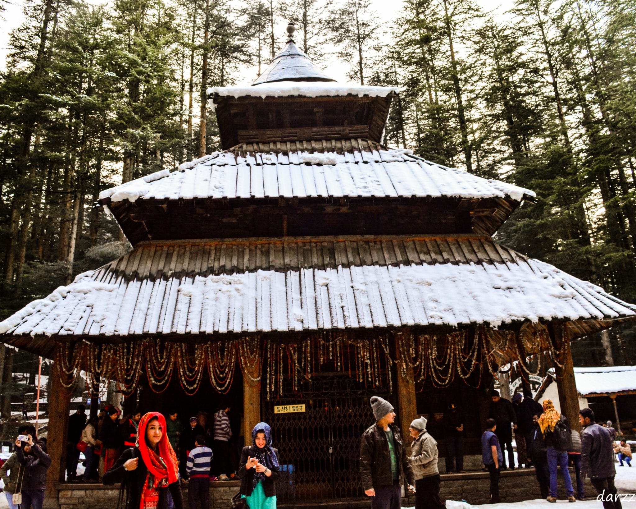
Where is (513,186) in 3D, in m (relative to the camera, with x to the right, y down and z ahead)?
(4.62, -1.61, 11.21)

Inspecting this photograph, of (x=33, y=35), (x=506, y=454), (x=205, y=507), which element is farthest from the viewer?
(x=33, y=35)

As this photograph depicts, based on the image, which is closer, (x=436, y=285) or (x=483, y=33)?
(x=436, y=285)

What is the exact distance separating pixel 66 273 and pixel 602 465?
71.2 feet

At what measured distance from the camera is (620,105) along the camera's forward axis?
70.1 ft

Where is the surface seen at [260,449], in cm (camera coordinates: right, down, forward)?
(-76, 257, 628)

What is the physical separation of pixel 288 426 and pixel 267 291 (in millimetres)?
3073

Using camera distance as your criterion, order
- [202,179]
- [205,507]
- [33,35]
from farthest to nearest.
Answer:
[33,35]
[202,179]
[205,507]

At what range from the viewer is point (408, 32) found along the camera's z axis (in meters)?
29.0

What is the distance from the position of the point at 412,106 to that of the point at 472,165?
5.42m

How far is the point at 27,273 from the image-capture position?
75.3 ft

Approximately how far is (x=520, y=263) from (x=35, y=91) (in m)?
24.6

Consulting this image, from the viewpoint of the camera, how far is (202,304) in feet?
31.5

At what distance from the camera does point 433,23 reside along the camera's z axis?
1122 inches

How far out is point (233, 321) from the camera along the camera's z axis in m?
9.20

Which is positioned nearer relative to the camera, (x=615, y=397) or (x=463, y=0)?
(x=615, y=397)

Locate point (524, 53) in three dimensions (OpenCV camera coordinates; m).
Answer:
(12.05, -11.68, 27.70)

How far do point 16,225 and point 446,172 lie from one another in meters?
21.9

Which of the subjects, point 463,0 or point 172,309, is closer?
point 172,309

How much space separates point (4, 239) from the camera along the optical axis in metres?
24.1

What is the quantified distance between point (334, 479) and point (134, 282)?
5.91 meters

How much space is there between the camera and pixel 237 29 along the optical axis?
1144 inches

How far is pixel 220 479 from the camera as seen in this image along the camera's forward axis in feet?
31.5
